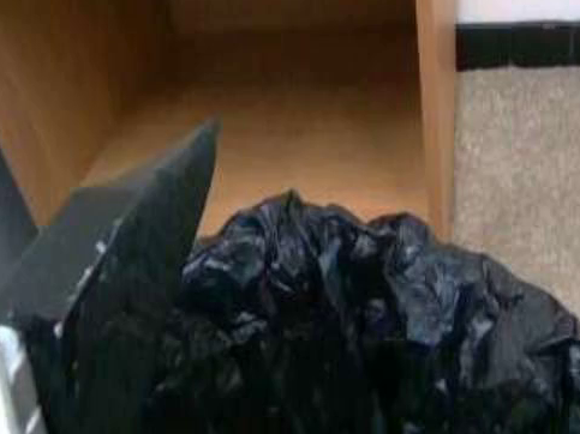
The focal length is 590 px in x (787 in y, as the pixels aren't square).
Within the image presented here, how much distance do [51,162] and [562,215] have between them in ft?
1.725

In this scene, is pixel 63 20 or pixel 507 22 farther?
pixel 507 22

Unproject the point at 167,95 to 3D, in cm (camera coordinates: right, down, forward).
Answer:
(-14.4, -11.2, 73.9)

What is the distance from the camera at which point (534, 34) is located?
28.35 inches

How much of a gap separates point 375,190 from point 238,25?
0.337 meters

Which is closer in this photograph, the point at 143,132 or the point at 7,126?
the point at 7,126

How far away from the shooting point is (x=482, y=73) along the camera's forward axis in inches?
30.35

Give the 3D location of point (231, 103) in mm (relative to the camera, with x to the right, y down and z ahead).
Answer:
(-65, -101, 701)

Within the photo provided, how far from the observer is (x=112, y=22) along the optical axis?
704mm

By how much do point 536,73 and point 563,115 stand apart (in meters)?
0.080

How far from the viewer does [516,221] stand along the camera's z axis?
0.604 meters

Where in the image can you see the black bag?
(396, 375)

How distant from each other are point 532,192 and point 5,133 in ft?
1.722

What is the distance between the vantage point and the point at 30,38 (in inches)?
23.35

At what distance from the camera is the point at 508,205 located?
62.1cm

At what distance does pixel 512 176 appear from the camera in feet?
2.113

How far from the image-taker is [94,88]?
0.678m
